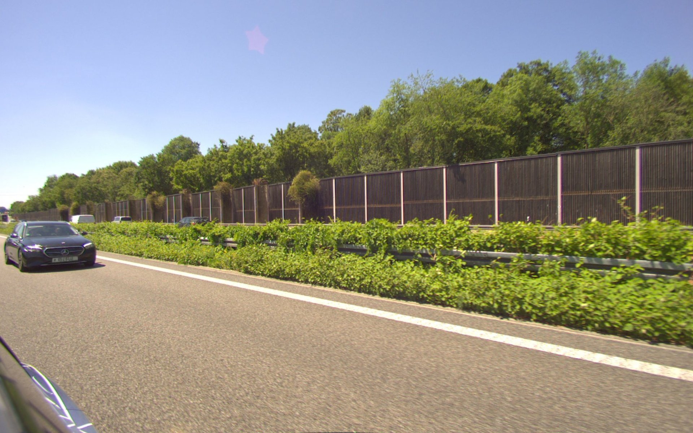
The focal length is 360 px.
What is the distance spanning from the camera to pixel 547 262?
6.16 metres

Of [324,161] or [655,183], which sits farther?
[324,161]

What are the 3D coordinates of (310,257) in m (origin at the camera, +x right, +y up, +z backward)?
(-0.74, -1.00, -8.69)

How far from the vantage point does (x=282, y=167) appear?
40796 mm

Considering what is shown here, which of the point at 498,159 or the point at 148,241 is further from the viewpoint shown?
the point at 498,159

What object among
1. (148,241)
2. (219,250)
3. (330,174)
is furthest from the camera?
(330,174)

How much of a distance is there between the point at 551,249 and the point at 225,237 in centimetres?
1016

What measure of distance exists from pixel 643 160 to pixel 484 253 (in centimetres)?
2076

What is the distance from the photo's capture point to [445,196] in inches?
1136

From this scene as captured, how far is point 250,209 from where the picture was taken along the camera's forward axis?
45.5 m

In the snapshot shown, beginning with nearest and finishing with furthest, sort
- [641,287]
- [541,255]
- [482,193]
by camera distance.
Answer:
[641,287] → [541,255] → [482,193]

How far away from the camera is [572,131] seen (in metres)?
35.1

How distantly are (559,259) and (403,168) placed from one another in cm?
2894

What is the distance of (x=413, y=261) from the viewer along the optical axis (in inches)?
314

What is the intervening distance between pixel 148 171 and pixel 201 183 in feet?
39.5

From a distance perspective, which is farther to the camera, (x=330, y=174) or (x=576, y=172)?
(x=330, y=174)

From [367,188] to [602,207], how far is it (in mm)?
18120

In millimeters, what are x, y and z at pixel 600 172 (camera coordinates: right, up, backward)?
(15918, 2566, -22154)

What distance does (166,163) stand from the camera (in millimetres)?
67766

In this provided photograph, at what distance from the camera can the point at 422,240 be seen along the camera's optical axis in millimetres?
7810

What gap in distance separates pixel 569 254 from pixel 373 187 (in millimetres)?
28056

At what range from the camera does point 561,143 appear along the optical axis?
43089 mm

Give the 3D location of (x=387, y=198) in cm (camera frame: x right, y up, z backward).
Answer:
(421, 150, -3246)
